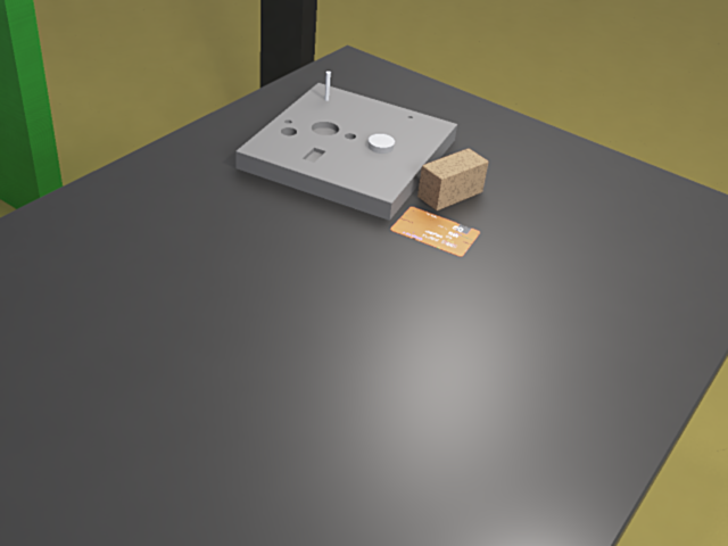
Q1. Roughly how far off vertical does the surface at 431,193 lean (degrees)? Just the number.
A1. 0

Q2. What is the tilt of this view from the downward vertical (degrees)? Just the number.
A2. 51

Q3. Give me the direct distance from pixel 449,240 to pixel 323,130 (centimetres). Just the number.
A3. 24

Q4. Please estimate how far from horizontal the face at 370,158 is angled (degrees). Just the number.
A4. 0

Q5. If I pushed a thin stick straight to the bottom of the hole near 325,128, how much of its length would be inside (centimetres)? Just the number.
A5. 1

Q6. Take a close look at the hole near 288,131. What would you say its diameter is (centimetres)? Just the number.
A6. 2

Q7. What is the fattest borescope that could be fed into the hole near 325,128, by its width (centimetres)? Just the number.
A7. 3

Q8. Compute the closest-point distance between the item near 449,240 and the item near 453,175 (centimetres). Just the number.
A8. 1

